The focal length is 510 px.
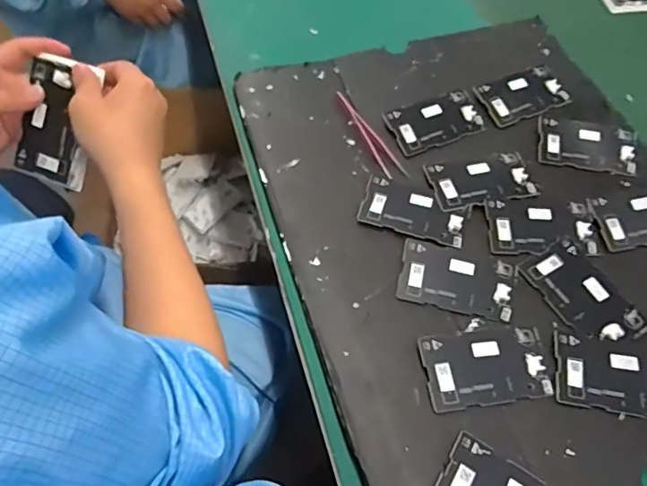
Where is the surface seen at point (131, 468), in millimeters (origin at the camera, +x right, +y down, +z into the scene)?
(-106, 124, 282)

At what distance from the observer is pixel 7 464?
0.21m

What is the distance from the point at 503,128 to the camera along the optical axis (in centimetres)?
54.0

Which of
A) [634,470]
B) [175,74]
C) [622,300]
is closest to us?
[634,470]

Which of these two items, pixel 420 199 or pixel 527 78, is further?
pixel 527 78

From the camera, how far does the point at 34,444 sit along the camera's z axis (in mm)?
220

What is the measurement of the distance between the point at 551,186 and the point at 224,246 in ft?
1.96

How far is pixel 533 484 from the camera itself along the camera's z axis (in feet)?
1.16

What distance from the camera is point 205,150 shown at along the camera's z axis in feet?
3.48

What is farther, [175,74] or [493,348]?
[175,74]

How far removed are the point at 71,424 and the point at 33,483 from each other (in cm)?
2.7

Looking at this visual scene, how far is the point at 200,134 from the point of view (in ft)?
3.42

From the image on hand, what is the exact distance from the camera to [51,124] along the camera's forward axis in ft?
1.49

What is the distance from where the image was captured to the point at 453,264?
1.467ft

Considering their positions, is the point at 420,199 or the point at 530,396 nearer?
the point at 530,396

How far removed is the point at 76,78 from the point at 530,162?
42.7 centimetres

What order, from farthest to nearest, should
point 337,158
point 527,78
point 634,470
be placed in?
1. point 527,78
2. point 337,158
3. point 634,470

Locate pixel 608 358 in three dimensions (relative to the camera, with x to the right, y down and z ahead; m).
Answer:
(0.223, 0.090, 0.401)

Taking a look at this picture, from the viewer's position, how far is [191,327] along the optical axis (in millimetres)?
398

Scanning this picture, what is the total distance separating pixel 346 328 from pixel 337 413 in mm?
68

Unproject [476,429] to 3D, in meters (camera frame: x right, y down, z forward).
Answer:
(0.111, 0.136, 0.372)

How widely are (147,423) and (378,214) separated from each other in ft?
0.89

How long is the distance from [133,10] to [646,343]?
83.5 cm
